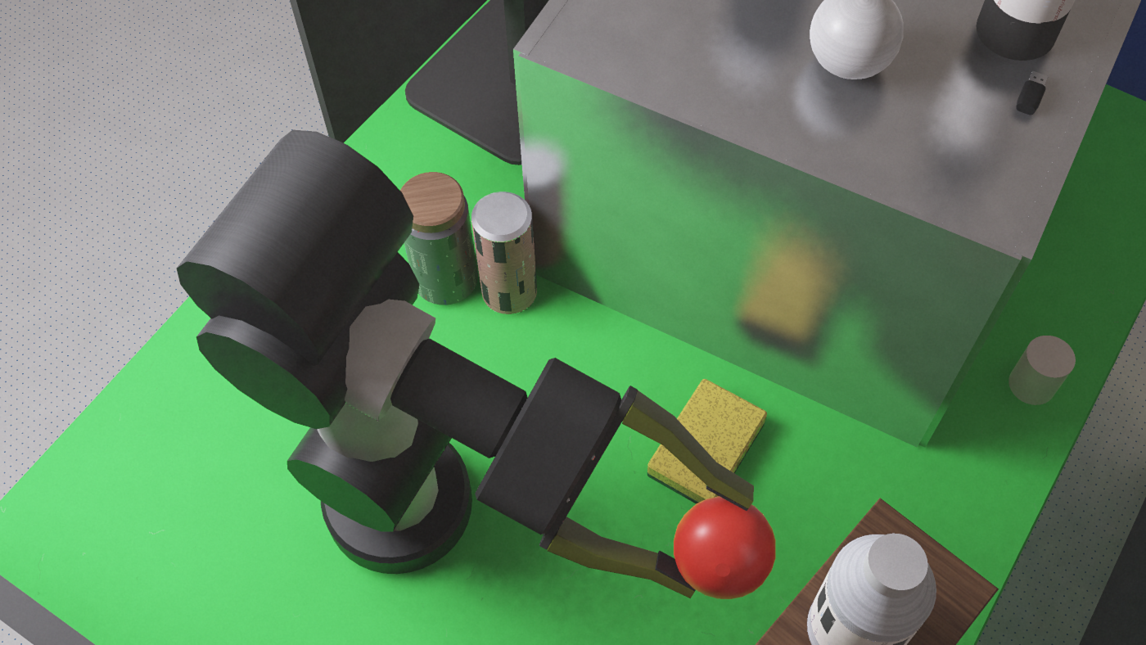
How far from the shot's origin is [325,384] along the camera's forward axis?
0.753m

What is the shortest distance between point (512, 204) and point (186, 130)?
1201 millimetres

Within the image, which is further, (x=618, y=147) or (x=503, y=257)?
(x=503, y=257)

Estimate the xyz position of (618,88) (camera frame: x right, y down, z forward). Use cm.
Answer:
(3.4, -17.4, 93.6)

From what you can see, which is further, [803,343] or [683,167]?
[803,343]

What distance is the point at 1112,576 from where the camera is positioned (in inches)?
67.03

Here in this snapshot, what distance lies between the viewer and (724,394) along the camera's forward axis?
3.704 ft

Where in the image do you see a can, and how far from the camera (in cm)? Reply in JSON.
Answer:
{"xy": [505, 252], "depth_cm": 110.2}

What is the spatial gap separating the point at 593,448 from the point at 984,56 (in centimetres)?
44.4

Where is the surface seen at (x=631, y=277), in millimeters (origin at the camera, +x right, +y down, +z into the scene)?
(53, -40, 1136)

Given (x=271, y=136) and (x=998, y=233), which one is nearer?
(x=998, y=233)

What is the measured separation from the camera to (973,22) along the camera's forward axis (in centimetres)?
96.4

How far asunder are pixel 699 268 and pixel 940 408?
236mm

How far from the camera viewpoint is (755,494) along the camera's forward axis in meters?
1.107

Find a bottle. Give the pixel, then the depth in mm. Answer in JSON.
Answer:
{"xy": [873, 593], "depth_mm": 648}

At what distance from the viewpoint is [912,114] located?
3.020 ft

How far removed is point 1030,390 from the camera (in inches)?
44.42

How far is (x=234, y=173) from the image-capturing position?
6.802 ft

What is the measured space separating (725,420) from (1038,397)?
0.286 metres
